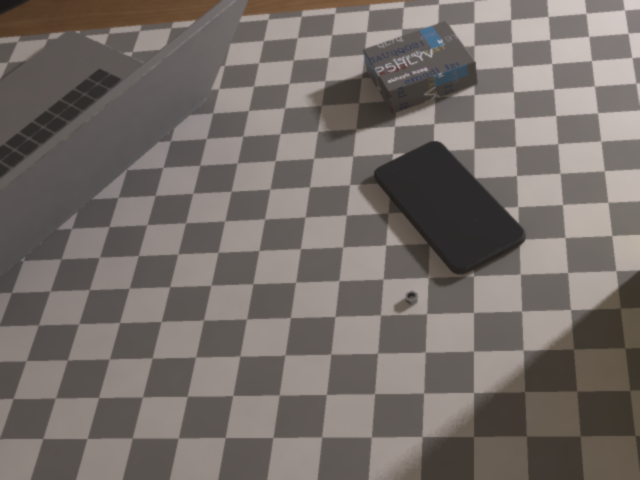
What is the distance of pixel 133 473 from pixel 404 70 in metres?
0.450

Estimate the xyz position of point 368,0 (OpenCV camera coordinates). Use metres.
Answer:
(0.119, -0.586, 2.506)

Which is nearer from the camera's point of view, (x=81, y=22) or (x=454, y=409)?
(x=454, y=409)

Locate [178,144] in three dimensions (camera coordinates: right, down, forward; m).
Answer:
(-0.138, -0.093, 1.000)

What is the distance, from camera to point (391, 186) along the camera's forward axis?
35.39 inches

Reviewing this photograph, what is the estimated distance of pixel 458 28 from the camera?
104.2 cm

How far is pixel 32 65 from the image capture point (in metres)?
1.112

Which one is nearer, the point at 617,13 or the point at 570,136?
the point at 570,136

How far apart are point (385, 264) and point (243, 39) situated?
0.365m

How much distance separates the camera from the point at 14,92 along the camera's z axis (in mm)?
1085

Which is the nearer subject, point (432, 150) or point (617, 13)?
point (432, 150)

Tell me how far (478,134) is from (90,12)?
77.74 inches

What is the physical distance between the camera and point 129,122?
2.851 feet

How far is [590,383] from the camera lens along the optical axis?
0.743 m

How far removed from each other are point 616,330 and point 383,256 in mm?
199

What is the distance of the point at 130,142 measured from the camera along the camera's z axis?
926 mm

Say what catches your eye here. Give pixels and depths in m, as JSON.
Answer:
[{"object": "phone", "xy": [449, 207], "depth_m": 0.870}]

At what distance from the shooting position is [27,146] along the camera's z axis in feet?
3.344
